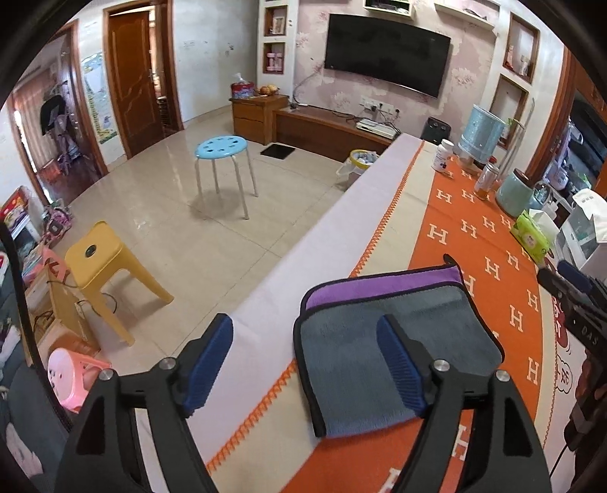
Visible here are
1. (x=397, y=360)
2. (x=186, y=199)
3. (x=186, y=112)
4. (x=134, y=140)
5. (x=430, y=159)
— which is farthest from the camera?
(x=186, y=112)

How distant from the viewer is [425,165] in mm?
616

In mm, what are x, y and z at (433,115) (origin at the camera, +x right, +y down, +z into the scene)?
(1160, -1262, 1544)

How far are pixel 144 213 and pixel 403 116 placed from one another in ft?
7.77

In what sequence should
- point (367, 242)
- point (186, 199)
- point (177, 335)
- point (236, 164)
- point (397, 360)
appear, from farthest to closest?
point (186, 199) → point (236, 164) → point (177, 335) → point (367, 242) → point (397, 360)

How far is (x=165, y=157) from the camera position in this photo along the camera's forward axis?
2055mm

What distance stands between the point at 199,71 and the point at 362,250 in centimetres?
349.5

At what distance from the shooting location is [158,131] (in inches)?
97.94

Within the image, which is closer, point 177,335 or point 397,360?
point 397,360

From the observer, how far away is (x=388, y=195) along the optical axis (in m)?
0.48

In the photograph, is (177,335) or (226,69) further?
(226,69)

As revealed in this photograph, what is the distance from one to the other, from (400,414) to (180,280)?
1.24m

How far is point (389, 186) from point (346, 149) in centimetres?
163.7

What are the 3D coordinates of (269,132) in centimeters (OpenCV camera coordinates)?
(-33.5, -126.9, 211.0)

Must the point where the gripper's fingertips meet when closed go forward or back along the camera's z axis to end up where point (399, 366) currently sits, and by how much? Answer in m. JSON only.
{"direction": "back", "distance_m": 0.048}

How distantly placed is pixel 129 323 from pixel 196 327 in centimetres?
41.3

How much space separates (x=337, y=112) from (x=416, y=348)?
2.51 metres

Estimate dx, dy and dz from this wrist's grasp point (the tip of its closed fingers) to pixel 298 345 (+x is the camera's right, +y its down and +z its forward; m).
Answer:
(-0.004, 0.067, 0.125)

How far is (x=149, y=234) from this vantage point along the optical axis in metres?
1.35

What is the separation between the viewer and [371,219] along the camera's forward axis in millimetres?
425

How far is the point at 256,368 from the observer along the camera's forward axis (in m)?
0.25

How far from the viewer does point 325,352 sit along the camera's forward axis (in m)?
0.25

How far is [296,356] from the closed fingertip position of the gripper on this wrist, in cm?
14.3

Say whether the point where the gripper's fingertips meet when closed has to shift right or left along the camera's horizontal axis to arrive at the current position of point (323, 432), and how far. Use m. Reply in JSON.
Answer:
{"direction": "right", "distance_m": 0.021}

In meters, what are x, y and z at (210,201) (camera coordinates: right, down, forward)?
(-0.674, -0.409, 1.586)

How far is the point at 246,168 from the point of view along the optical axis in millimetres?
1880
